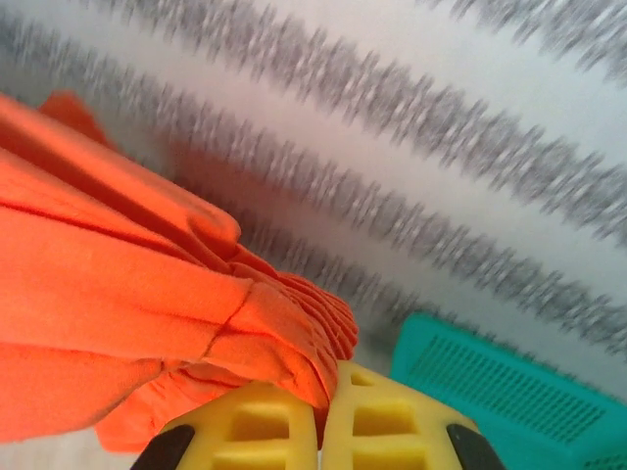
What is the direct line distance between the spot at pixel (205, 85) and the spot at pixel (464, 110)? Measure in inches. ~12.1 inches.
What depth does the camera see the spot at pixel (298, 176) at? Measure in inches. ~19.9 inches.
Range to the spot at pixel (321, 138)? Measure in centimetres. ~46.2 centimetres.
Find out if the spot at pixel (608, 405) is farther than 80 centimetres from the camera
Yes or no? No.
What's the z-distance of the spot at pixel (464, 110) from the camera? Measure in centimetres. ~38.7 centimetres.
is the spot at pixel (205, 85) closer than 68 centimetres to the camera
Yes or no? Yes.
